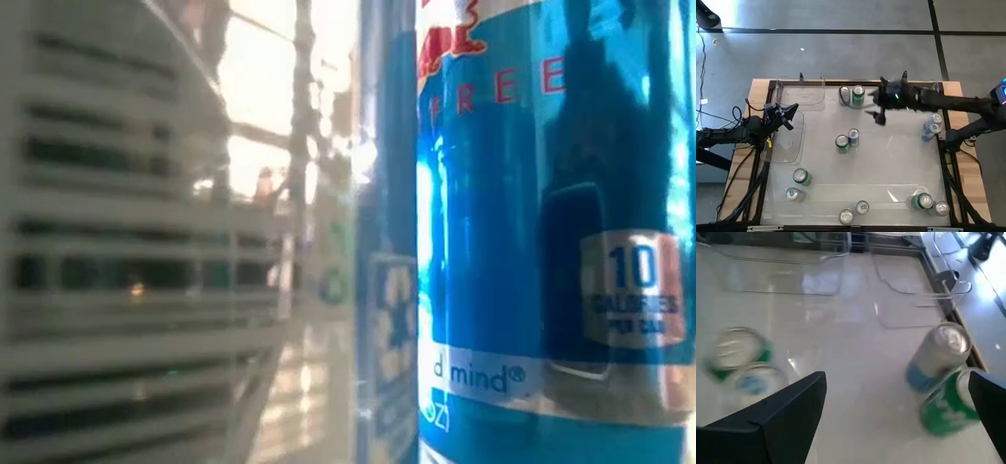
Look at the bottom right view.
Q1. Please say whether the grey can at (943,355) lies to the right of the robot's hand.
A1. Yes

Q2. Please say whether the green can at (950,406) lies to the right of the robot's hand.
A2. Yes

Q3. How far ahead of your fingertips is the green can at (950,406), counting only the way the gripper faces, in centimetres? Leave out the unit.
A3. 12.9

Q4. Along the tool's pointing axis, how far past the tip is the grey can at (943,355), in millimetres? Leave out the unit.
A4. 171

